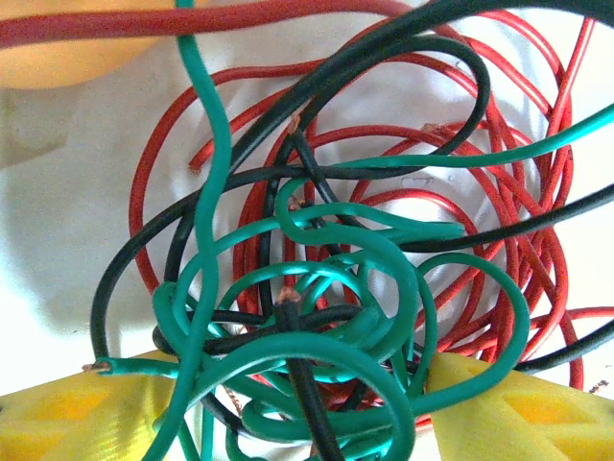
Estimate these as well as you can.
(1) Compute the depth of the surface at (315, 420) in camera coordinates. Give it in cm.
Solution: 6.1 centimetres.
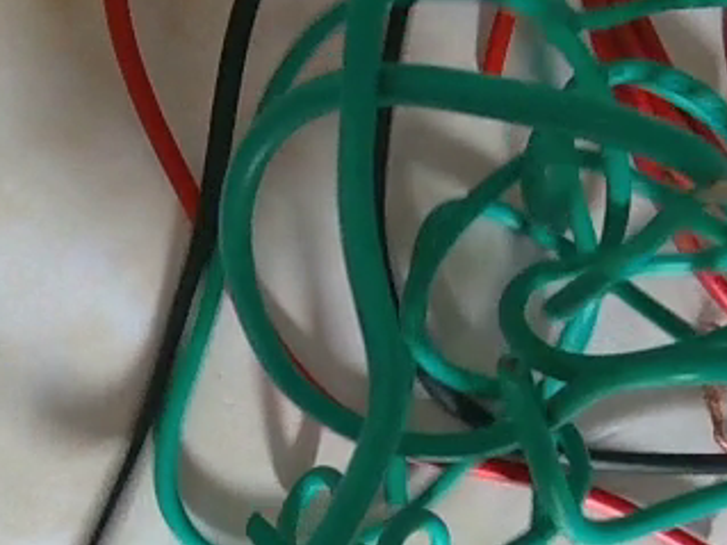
(2) Compute the depth of the surface at (80, 288) in camera coordinates. Give it in cm.
Solution: 12.3 centimetres.
